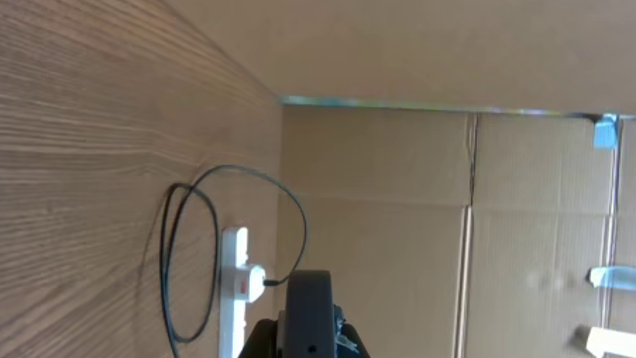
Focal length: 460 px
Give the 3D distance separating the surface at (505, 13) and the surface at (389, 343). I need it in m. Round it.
about 0.81 metres
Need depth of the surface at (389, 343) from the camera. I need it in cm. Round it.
about 106 centimetres
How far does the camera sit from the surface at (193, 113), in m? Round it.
about 0.55 metres
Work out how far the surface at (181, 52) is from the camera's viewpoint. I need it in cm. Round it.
about 51 centimetres
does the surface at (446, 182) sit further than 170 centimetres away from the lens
no
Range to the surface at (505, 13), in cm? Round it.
about 47 centimetres
